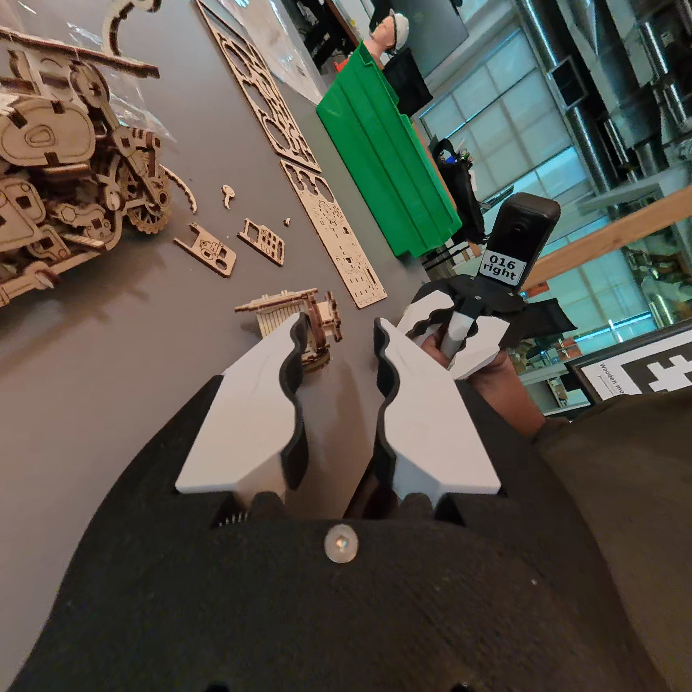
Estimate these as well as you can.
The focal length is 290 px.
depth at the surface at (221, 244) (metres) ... 0.177
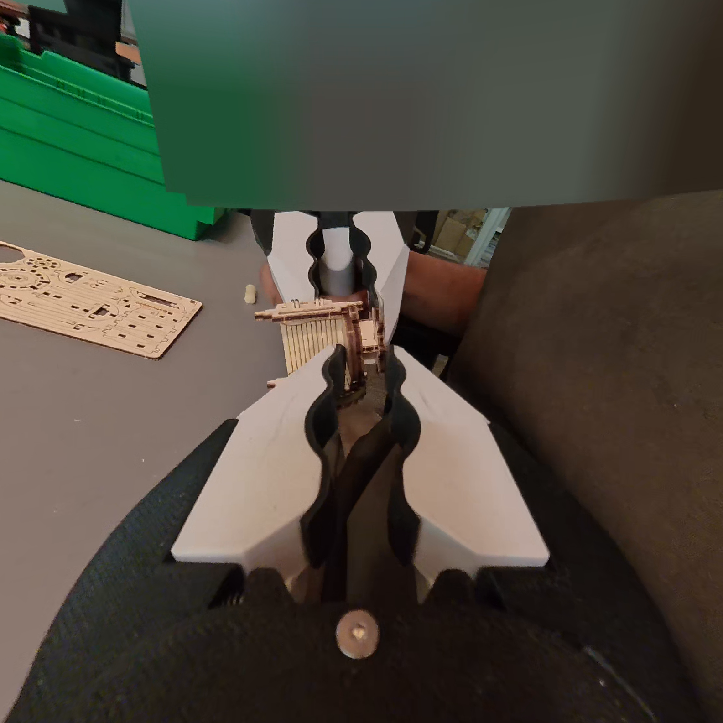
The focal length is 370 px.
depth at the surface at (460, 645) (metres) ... 0.047
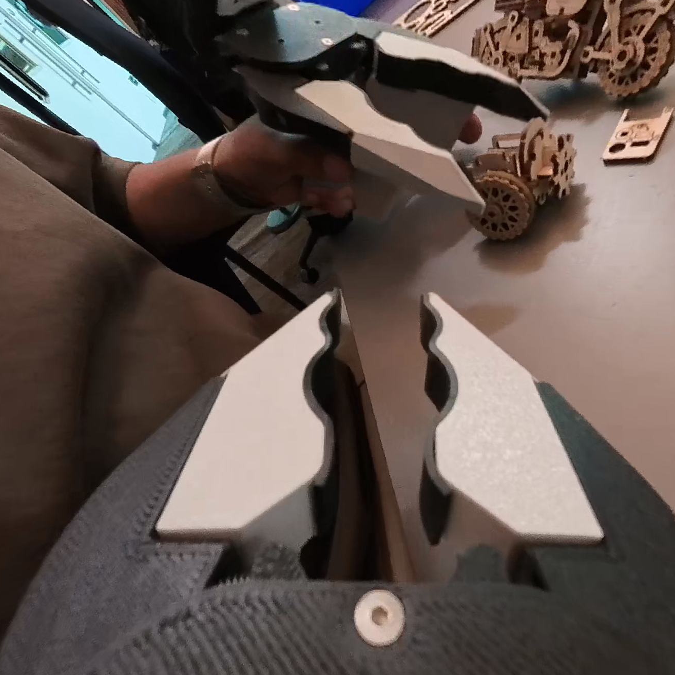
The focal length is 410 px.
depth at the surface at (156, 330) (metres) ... 0.265
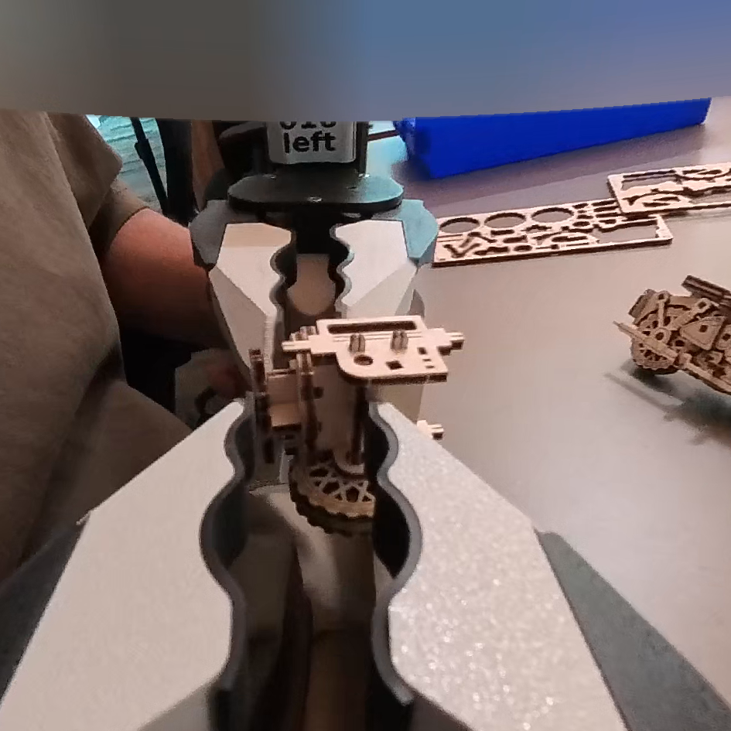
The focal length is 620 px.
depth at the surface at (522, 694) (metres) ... 0.067
